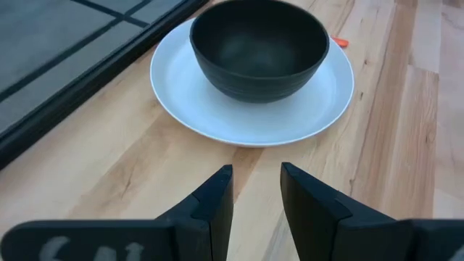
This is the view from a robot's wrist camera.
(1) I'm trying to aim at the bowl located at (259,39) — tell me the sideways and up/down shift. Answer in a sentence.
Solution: To center the bowl on the tool axis, the gripper moves 0.9 in to the right and 2.6 in up.
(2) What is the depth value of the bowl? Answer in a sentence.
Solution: From the viewpoint of this photo, the bowl is 12.4 in away.
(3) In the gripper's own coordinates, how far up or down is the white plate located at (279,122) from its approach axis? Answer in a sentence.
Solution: The up/down offset of the white plate located at (279,122) from the tool axis, in the end effector's frame, is 1.0 in down.
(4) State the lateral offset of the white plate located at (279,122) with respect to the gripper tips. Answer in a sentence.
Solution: Measured sideways from the fingers, the position of the white plate is 1.6 in to the right.
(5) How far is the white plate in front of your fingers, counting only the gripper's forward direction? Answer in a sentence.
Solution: The forward distance from the fingertips along the gripper's axis to the white plate is 6.5 in.
